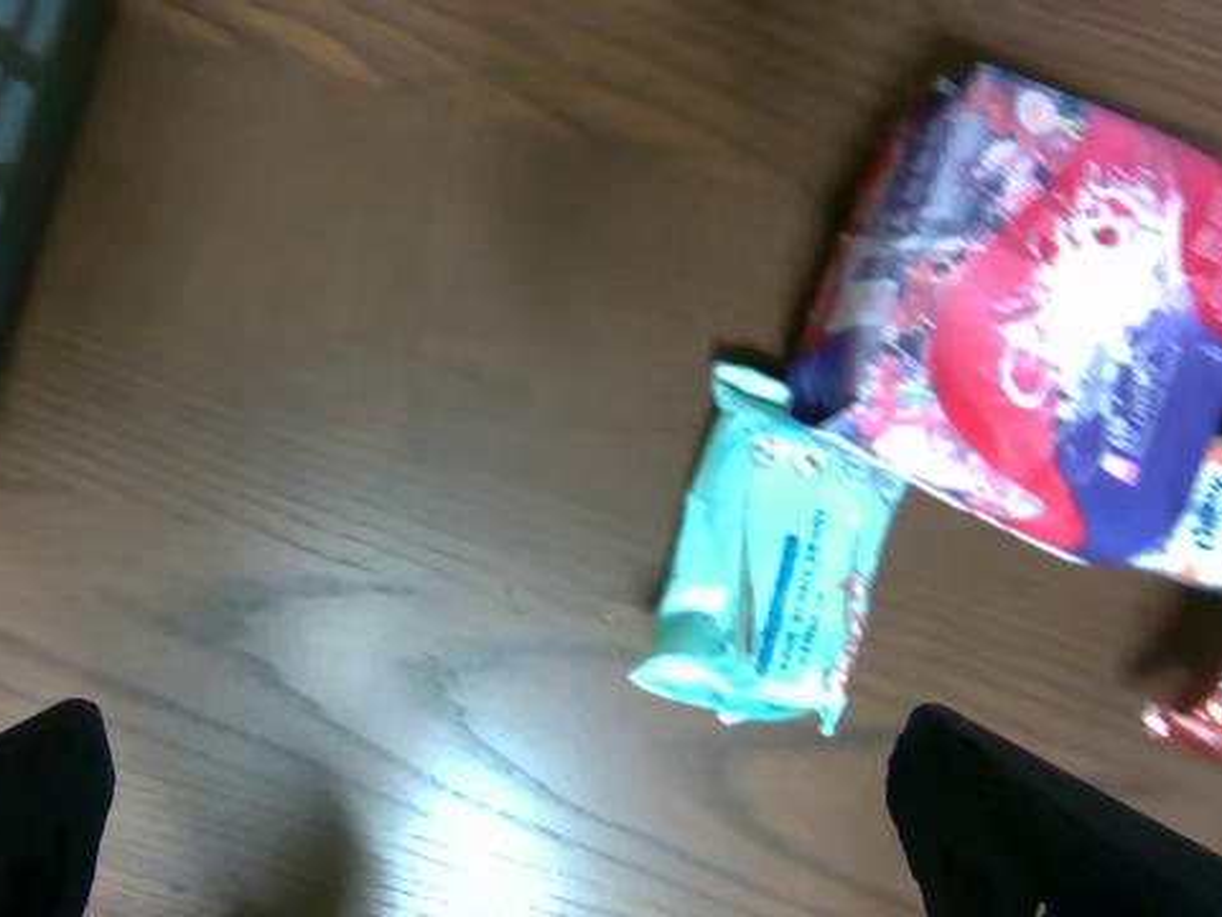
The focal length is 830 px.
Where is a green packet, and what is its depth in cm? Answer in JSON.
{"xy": [790, 500], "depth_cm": 28.6}
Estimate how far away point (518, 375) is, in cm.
31.6
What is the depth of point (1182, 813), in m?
0.323
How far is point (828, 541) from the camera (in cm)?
28.3
